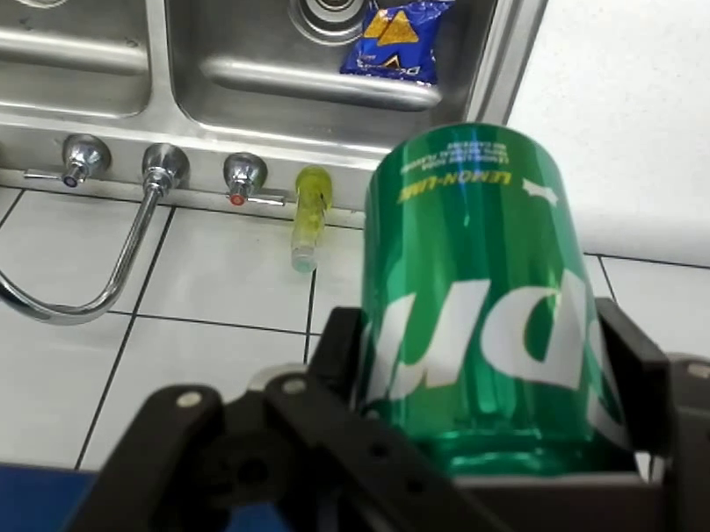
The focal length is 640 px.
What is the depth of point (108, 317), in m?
0.737
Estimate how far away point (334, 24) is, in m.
0.859
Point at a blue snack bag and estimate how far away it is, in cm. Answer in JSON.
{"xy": [393, 48], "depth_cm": 79.0}
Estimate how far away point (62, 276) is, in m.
0.775
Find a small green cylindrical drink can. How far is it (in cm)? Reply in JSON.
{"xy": [487, 380], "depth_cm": 12.2}
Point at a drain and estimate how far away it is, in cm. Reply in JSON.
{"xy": [334, 20], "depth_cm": 85.9}
